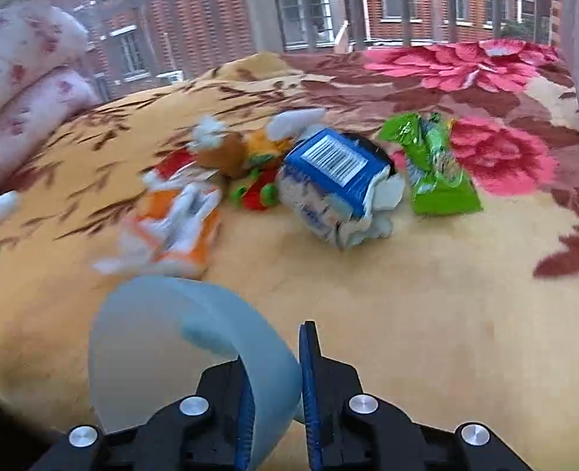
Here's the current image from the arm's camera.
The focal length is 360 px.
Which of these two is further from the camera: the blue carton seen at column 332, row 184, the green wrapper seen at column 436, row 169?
the green wrapper
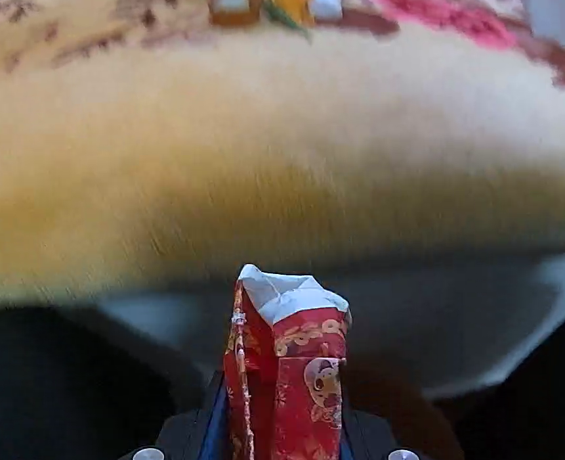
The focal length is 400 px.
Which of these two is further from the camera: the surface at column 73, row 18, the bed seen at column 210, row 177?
the surface at column 73, row 18
